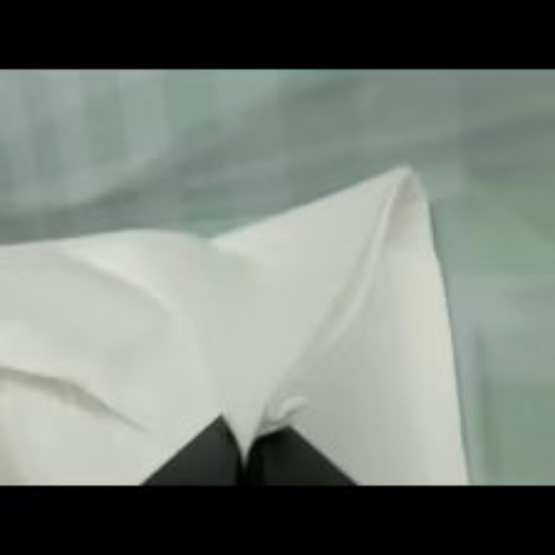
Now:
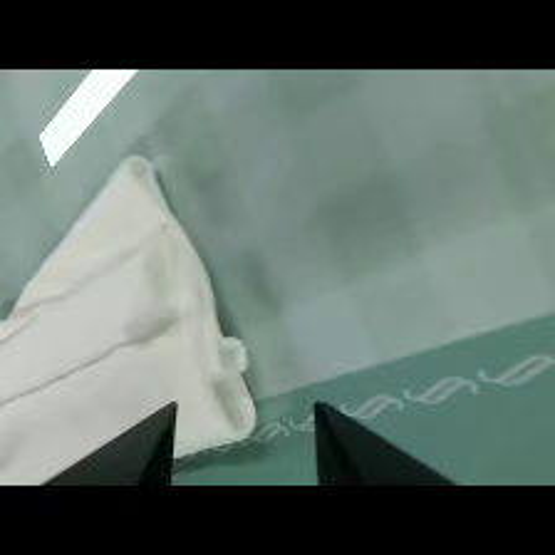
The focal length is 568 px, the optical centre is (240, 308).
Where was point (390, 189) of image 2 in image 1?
out of view
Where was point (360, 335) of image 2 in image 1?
out of view
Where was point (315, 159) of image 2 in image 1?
out of view
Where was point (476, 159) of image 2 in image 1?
out of view
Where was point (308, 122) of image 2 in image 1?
out of view
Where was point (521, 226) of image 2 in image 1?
out of view
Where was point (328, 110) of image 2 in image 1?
out of view
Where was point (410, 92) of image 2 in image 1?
out of view
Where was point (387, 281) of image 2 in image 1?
out of view
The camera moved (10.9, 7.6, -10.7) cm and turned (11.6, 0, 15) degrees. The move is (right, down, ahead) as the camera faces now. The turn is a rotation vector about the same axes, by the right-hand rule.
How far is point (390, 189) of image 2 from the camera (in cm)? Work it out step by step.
Match in image 1: out of view, so can't triangulate
Estimated depth ~ 24.8 cm
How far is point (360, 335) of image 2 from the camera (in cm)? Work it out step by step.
Match in image 1: out of view, so can't triangulate
Estimated depth ~ 27.4 cm
